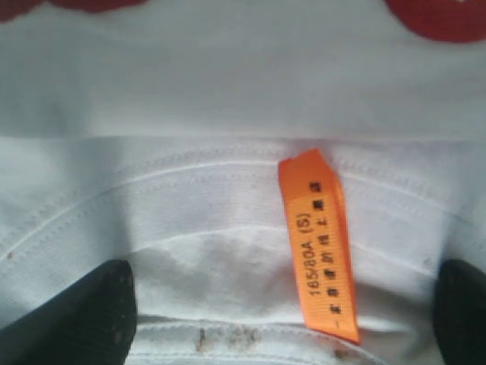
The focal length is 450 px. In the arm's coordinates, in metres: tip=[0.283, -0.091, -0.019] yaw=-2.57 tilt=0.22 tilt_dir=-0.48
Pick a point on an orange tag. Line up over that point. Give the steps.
Orange tag: at (318, 242)
Going straight down, the gripper lands at: (284, 288)
Gap right in the image ≈ 0.009 m
Gap up in the image ≈ 0.016 m
Image right, in the arm's axes = (cos(yaw), sin(yaw)) = (cos(-2.57), sin(-2.57)) = (-0.841, -0.541)
Image up, in the arm's axes = (-sin(yaw), cos(yaw)) = (0.541, -0.841)
Move = gap right × image right + gap up × image up = 0.009 × (-0.841, -0.541) + 0.016 × (0.541, -0.841) = (0.001, -0.018) m
Goal = tip + move = (0.283, -0.091) + (0.001, -0.018) = (0.284, -0.109) m
Distance to move = √(0.001² + (-0.018)²) = 0.018 m
Lined up before the move (within 0.02 m)? 0.018 < 0.02, so yes
